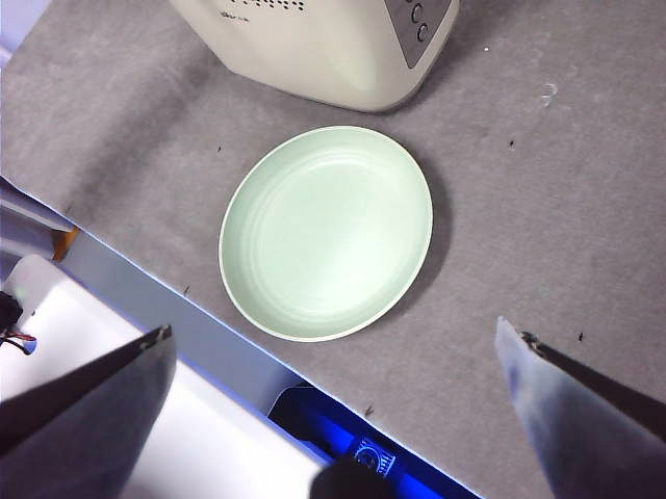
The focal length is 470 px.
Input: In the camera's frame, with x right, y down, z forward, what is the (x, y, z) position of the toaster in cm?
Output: (1.1, -14.7, 35.8)
